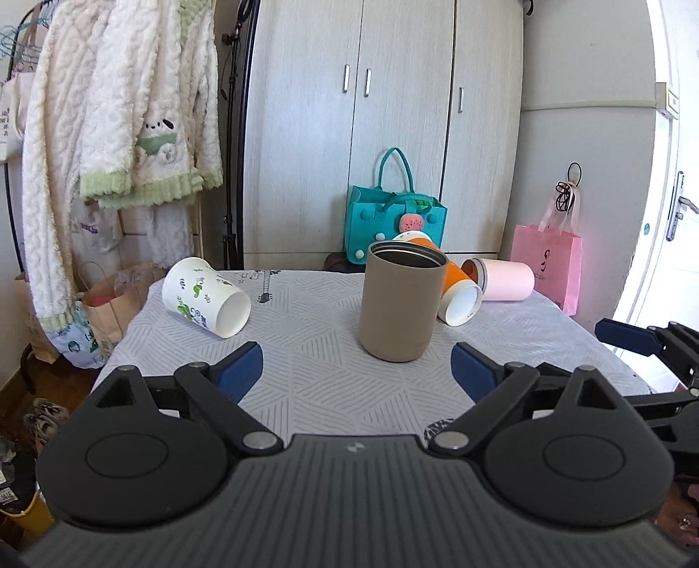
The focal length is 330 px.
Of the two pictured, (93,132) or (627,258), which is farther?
(627,258)

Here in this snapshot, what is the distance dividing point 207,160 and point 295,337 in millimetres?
757

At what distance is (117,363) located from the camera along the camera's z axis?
23.3 centimetres

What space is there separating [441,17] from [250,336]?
4.030 ft

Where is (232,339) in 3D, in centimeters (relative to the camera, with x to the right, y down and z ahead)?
(-12.4, 7.1, 31.5)

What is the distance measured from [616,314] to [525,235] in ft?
1.464

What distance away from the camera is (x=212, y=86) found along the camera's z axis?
2.583 ft

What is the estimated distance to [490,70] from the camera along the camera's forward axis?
1.019 meters

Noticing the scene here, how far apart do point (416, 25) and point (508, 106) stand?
19.41 inches

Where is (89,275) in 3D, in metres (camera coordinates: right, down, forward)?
(-1.129, 0.021, 1.059)

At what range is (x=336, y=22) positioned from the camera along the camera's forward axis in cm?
84.2

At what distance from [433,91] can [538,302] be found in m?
0.871

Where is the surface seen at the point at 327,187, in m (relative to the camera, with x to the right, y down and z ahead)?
(-0.083, -0.274, 1.055)

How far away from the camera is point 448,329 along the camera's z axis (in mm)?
374

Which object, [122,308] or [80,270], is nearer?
[122,308]

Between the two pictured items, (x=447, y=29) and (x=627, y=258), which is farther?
(x=447, y=29)

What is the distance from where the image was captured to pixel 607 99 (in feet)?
2.242

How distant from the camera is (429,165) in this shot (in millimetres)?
1110

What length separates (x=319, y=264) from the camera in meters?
1.148

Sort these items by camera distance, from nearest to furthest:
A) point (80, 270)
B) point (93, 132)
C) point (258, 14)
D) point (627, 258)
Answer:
point (93, 132)
point (627, 258)
point (258, 14)
point (80, 270)

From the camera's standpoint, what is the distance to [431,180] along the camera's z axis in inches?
44.69

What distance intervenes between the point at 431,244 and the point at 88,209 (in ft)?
3.776

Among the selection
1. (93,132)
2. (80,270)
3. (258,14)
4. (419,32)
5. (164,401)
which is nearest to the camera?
(164,401)
